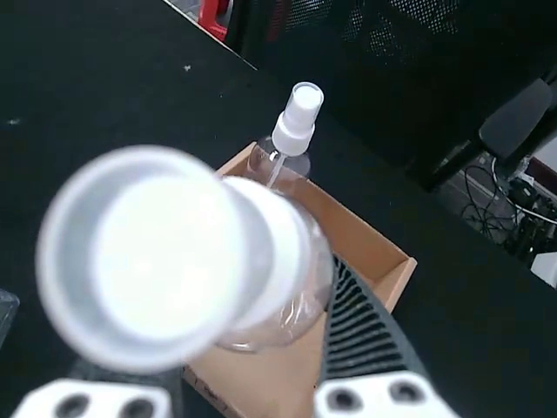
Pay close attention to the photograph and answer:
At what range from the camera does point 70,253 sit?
57 millimetres

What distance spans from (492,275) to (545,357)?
0.236 ft

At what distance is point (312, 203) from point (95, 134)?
0.19m

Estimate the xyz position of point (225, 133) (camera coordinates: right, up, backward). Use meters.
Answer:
(-0.044, 0.064, -0.358)

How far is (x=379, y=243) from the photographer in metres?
0.29

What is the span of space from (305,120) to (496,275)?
0.773 feet

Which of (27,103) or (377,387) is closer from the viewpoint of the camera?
(377,387)

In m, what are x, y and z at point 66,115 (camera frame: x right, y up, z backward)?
(-0.174, 0.075, -0.333)

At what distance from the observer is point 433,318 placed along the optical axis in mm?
308

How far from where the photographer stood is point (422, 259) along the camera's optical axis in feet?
1.09

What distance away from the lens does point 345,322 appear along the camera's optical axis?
95mm

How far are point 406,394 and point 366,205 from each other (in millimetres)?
281

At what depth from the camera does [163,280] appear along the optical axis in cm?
5.7

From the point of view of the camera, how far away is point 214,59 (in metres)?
0.40

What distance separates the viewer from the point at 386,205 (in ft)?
1.16

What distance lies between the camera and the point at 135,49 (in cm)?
38.8

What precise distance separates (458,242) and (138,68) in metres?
0.33

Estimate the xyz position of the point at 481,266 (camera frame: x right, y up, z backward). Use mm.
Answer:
(179, -53, -342)

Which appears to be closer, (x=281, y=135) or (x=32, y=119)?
(x=281, y=135)

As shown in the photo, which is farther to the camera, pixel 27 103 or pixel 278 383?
pixel 27 103

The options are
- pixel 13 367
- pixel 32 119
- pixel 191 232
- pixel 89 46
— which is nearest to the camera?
pixel 191 232

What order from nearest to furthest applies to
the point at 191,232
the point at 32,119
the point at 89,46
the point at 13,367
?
the point at 191,232
the point at 13,367
the point at 32,119
the point at 89,46

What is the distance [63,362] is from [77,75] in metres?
0.25
